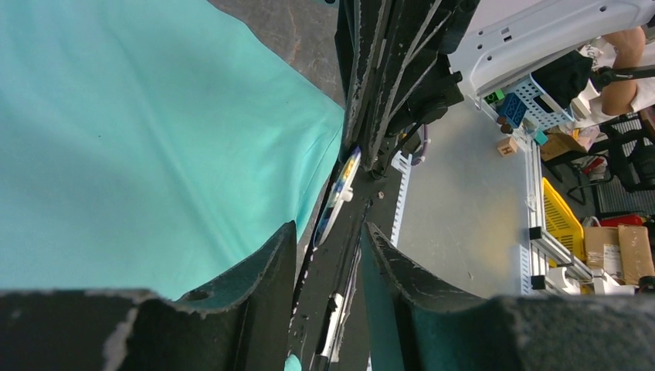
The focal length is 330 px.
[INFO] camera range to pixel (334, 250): 41.2cm
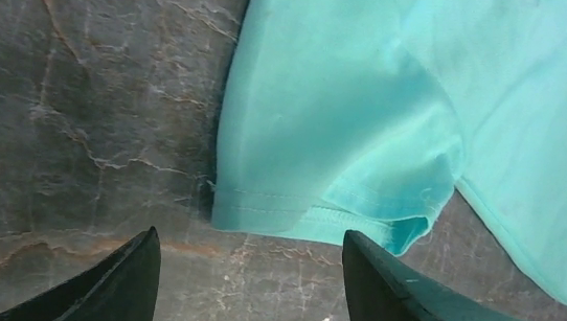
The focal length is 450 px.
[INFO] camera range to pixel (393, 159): 23.2cm
